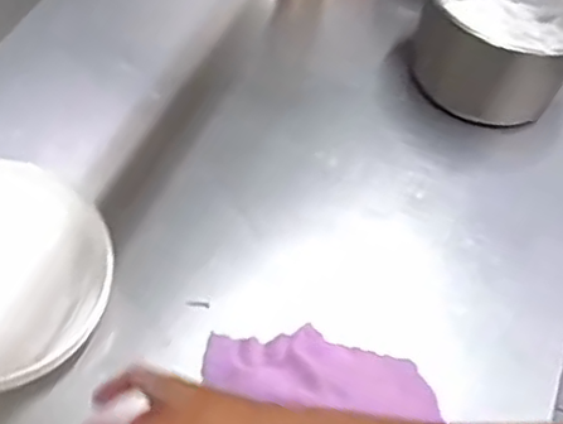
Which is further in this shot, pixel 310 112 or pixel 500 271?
pixel 310 112

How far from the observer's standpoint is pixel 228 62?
2.863 feet

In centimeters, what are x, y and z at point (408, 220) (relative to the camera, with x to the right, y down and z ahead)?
(13.0, 0.8, 81.9)

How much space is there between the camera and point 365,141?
863 millimetres

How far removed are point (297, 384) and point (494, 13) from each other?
1.787ft

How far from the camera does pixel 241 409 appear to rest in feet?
1.674

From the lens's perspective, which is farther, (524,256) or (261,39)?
(261,39)

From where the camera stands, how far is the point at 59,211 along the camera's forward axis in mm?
710

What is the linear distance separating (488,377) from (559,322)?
8.7 centimetres

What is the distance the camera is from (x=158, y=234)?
2.466 ft

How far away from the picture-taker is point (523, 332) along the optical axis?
0.784 metres

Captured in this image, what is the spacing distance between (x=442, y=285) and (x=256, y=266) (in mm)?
186

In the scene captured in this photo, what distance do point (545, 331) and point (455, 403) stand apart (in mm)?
111

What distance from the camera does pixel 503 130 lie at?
34.83 inches

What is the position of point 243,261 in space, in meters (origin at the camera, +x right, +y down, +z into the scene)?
(-0.038, 0.049, 0.779)

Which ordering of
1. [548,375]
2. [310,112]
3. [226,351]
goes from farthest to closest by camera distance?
[310,112] → [548,375] → [226,351]

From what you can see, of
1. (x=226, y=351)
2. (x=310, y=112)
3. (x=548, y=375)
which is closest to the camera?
(x=226, y=351)

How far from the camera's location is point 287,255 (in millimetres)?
794

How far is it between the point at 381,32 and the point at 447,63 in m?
0.114

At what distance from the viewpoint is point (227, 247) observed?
77.7cm

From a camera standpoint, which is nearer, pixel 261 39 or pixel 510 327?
pixel 510 327

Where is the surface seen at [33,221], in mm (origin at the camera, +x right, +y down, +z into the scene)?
(-224, 9, 694)

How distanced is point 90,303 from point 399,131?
15.80 inches
